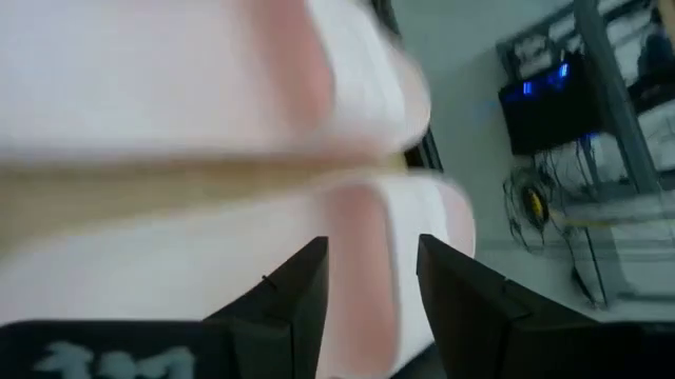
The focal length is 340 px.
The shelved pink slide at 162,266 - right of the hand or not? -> No
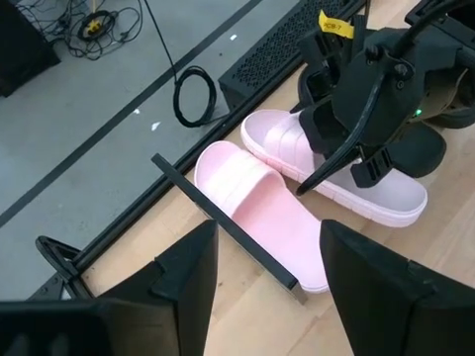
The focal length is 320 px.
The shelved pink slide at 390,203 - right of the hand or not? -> Yes
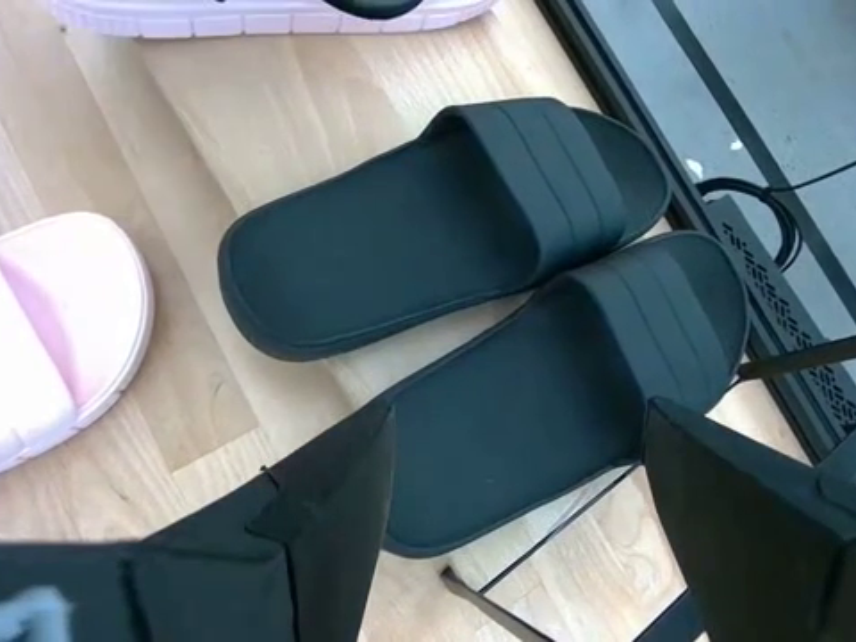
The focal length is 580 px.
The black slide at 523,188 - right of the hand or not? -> Yes
